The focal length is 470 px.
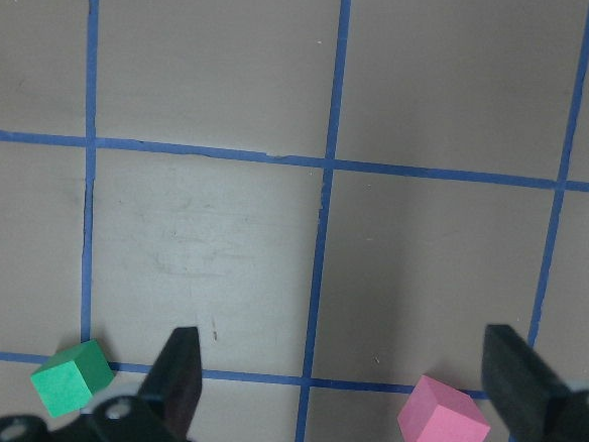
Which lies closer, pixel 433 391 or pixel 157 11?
pixel 157 11

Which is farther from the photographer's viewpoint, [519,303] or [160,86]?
[519,303]

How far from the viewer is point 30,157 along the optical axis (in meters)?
0.469

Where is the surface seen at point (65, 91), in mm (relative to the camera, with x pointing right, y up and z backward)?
(-221, 125, -459)

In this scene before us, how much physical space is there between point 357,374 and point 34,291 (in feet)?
1.143

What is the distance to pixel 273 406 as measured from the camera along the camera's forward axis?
0.513m

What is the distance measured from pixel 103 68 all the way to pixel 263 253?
0.237m

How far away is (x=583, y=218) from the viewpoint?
1.578ft

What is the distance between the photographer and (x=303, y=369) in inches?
19.93

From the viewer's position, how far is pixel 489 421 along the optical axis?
0.518 metres

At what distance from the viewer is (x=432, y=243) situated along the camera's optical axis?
19.06 inches

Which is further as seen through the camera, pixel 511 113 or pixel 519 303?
pixel 519 303

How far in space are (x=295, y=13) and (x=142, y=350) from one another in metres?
0.374

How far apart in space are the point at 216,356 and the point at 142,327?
0.083 m

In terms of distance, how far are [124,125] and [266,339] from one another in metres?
0.260

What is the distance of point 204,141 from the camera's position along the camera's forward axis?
1.532 feet

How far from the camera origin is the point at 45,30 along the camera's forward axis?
450mm

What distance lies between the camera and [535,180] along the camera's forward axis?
0.474 meters

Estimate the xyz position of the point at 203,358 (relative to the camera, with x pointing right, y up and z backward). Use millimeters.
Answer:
(-97, -146, -503)

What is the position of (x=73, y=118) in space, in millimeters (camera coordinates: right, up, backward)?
(-215, 99, -463)

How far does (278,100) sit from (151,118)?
0.125 m
